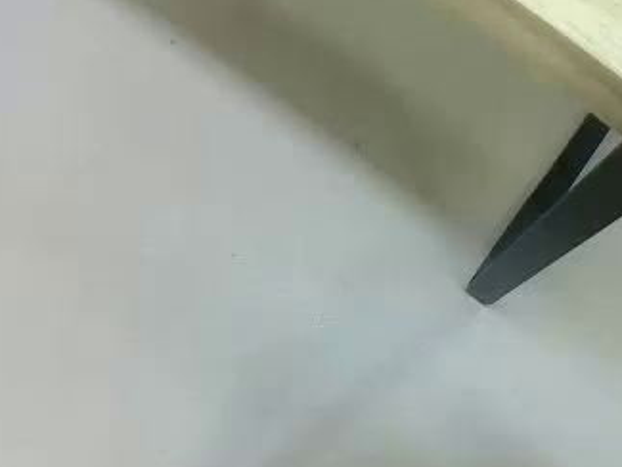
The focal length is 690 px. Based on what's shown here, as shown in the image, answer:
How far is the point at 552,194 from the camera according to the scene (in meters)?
0.260

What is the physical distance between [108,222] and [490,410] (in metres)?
0.164

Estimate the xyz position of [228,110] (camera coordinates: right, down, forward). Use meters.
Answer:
(-0.034, -0.050, 0.273)

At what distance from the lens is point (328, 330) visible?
25.1 cm

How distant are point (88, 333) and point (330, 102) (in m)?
0.130

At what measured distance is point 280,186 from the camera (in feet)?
0.869

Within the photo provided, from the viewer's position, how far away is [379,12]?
0.924ft

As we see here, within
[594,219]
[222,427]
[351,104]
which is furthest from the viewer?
[351,104]

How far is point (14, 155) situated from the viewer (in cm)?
27.2

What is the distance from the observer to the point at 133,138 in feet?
0.892

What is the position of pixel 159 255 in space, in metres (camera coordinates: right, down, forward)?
(-0.058, 0.008, 0.260)

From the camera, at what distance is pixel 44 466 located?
24.3 centimetres

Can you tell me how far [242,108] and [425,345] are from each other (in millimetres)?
118

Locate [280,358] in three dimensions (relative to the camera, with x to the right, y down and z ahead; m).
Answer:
(-0.012, 0.046, 0.250)

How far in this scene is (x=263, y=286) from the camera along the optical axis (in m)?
0.256

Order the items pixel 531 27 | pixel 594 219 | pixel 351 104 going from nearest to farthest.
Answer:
1. pixel 531 27
2. pixel 594 219
3. pixel 351 104

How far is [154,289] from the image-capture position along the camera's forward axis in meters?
0.257

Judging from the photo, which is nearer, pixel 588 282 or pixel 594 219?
pixel 594 219

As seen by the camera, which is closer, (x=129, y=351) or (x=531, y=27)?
(x=531, y=27)

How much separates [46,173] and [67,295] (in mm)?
52

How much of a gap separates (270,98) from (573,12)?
18.1 centimetres

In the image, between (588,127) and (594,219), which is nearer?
(594,219)

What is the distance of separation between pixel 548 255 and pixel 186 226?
14.1 cm
